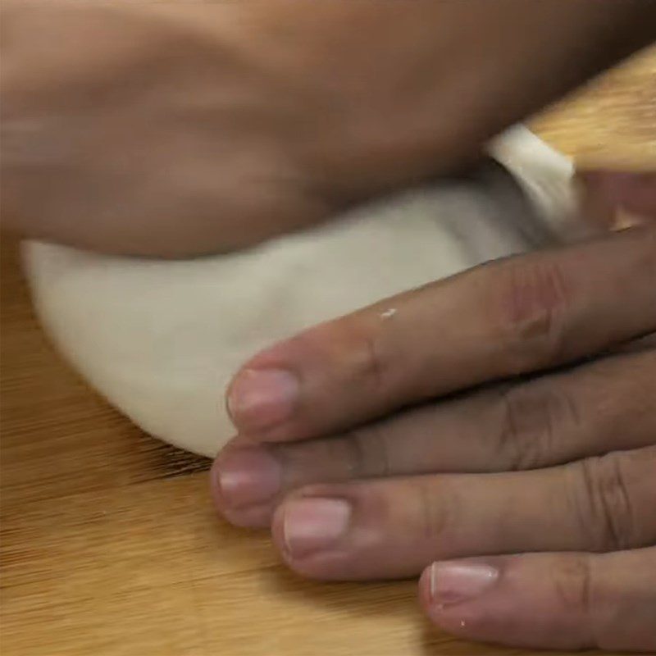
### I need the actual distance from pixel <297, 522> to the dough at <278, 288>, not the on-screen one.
About 0.040 meters

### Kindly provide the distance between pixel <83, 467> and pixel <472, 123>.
About 0.097 meters

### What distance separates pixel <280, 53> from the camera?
About 0.284 meters

